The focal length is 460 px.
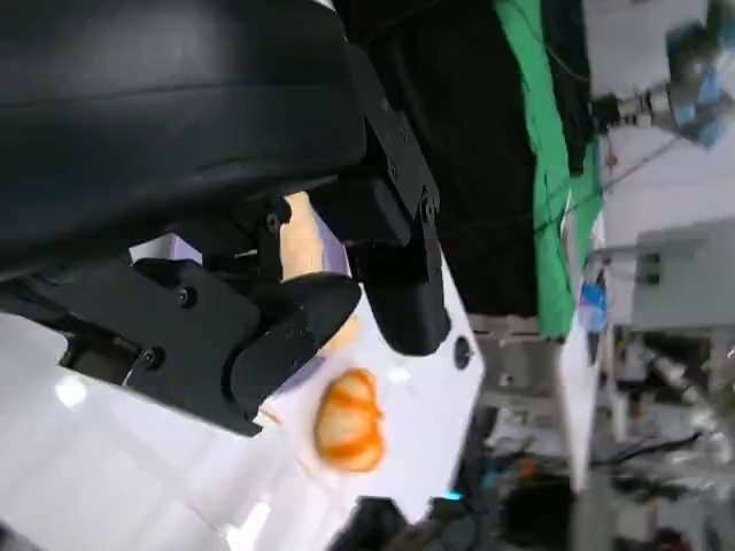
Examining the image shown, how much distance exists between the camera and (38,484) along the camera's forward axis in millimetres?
247

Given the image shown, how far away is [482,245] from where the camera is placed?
88.7cm

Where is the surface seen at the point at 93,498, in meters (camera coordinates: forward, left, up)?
(0.268, 0.168, -0.134)

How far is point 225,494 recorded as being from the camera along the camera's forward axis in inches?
13.55

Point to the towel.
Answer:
(301, 235)

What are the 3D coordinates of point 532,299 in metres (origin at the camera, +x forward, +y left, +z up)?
(0.874, -0.306, -0.042)

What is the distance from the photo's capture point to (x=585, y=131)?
90.7 centimetres

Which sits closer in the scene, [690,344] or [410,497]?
[410,497]

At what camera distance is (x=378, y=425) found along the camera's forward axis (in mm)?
444

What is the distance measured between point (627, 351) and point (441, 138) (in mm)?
1093

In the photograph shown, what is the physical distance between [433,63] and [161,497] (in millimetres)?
755

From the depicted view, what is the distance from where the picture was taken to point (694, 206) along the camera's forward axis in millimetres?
1306

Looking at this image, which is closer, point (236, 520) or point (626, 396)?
point (236, 520)

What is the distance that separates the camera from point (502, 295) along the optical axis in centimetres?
90.6

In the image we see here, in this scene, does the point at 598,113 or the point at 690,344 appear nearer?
the point at 598,113

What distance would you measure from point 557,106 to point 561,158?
0.350 feet

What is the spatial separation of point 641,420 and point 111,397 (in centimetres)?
205.1

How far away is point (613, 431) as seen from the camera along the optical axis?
5.201 feet
